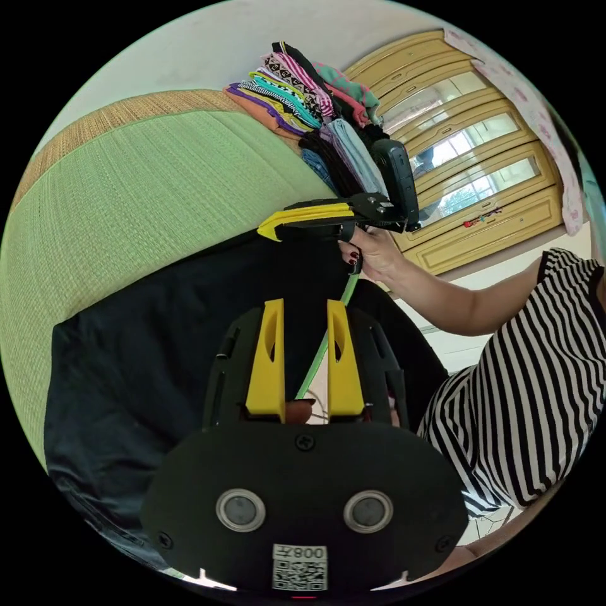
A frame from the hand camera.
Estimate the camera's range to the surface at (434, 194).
The surface at (434, 194) is at a depth of 99.8 centimeters.

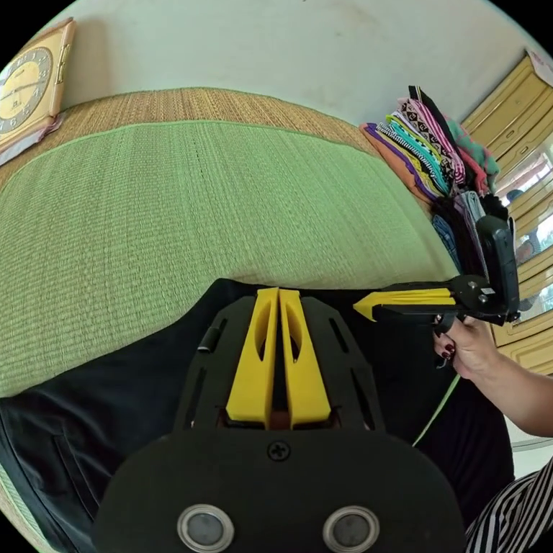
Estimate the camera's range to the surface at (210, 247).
The surface at (210, 247) is at a depth of 25.1 centimeters.

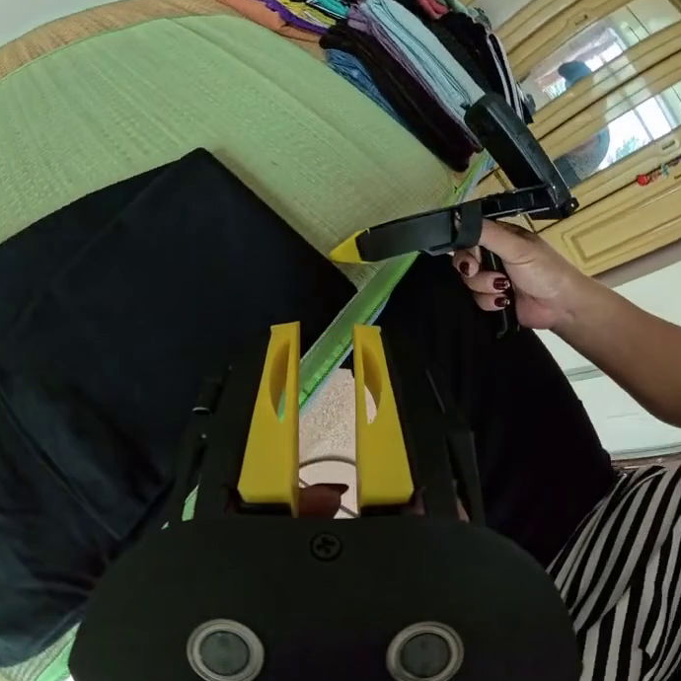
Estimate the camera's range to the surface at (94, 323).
The surface at (94, 323) is at a depth of 16.0 centimeters.

